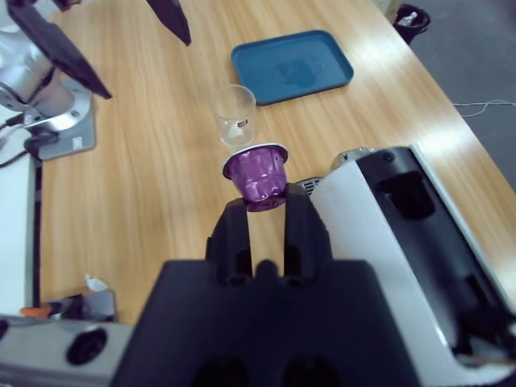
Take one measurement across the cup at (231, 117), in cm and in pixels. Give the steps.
Real span ≈ 6.1 cm
Edges: (215, 117), (254, 117)
Span in pixels = 254 − 215 = 39 px
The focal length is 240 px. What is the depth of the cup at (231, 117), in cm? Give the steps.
Depth = focal length × real span ÷ span in pixels = 240 × 6.1 ÷ 39 = 37.5 cm
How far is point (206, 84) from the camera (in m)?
0.49
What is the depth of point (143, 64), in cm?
51.2
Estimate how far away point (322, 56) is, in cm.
52.4
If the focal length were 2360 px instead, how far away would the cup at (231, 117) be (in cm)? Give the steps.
Depth = focal length × real span ÷ span in pixels = 2360 × 6.1 ÷ 39 = 369.1 cm
